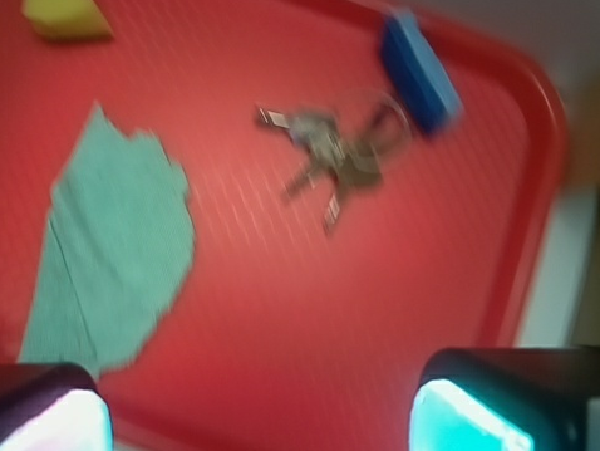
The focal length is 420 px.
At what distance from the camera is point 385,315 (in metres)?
0.25

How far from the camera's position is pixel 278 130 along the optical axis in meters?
0.26

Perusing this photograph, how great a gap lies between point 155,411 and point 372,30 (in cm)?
27.2

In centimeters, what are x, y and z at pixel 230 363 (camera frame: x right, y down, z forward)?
(-4.0, 8.1, 23.7)

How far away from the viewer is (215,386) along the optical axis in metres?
0.23

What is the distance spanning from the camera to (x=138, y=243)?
235mm

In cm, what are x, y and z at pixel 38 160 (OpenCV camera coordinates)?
(-16.0, -4.1, 23.5)

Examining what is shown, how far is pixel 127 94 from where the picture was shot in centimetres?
24.8

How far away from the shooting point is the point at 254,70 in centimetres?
26.1

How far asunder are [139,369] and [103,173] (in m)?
0.12

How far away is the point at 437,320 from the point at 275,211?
11.8 centimetres

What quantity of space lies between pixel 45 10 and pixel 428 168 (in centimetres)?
25.3

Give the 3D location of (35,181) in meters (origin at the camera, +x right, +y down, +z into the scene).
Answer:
(-0.160, -0.028, 0.233)

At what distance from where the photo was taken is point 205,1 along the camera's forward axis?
0.26 metres

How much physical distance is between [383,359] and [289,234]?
0.307 ft

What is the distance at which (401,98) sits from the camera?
0.892 feet

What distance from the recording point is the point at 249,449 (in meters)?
0.23

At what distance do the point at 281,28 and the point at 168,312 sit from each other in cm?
19.2
